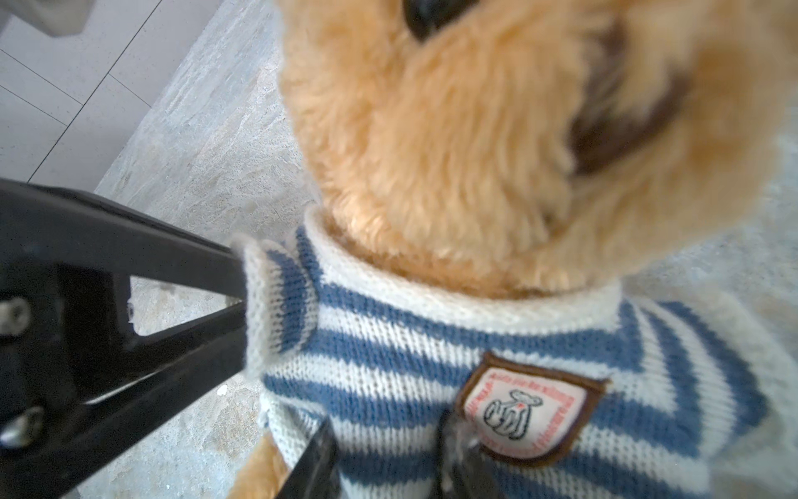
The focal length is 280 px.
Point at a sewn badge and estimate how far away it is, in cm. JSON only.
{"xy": [528, 406], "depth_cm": 8.1}
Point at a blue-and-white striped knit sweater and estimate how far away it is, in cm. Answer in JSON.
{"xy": [367, 347], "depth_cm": 8.2}
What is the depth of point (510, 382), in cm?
8.1
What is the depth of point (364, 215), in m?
0.074
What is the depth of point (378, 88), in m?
0.062
